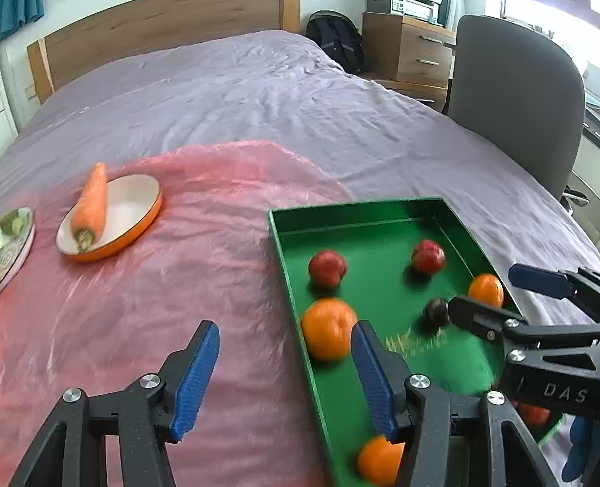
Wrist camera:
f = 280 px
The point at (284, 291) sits 0.227m from the camera.
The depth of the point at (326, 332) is 0.187m.
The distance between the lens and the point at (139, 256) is 0.262m.
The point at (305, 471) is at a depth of 0.142m.
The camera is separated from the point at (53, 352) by 0.178m.
